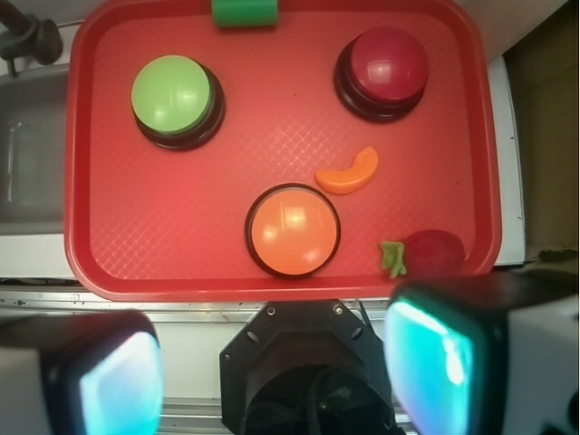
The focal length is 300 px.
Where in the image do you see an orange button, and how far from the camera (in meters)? <292, 229>, 0.242 m
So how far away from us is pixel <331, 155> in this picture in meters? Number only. 0.283
